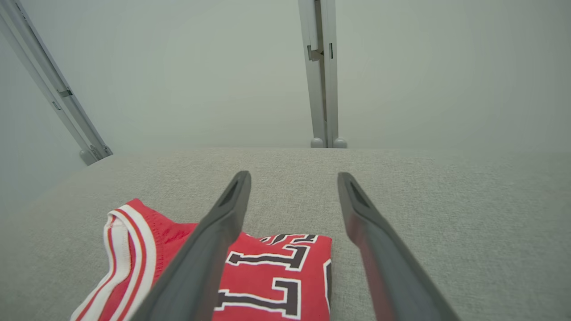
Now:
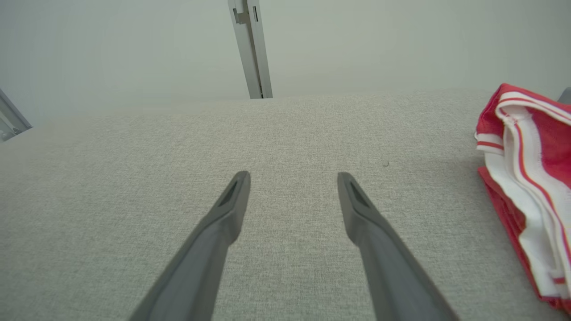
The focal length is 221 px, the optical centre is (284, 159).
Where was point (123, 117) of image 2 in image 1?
[191, 163]
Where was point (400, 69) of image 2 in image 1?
[501, 115]
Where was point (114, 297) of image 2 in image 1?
out of view
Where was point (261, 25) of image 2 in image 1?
[335, 63]
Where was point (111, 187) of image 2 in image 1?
hidden
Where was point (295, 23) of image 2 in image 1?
[374, 62]
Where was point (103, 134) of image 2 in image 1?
[171, 185]
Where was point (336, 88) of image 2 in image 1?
[415, 131]
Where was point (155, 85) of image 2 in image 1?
[220, 118]
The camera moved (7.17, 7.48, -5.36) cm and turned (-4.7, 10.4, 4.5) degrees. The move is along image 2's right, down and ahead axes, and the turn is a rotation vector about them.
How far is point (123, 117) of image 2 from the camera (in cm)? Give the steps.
Same point in image 1: (191, 163)
Lens distortion: small
With the camera's turn undone = (191, 163) rotated by (4.7, -10.4, -4.5) degrees = (139, 154)
Shift in y = 154 − 117 = 37 px
Pixels from centre = 154 − 159 = -5 px
Depth = (focal length × move down − pixels from centre × move ahead) / shift = (221 × 7.48 − (-5) × (-5.36)) / 37 = (1653.08 − 26.8) / 37 = 1626.28 / 37 = 44.0 cm
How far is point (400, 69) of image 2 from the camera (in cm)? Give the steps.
Same point in image 1: (501, 115)
Lens distortion: too large to triangulate
Estimated depth ≈ 62.9 cm
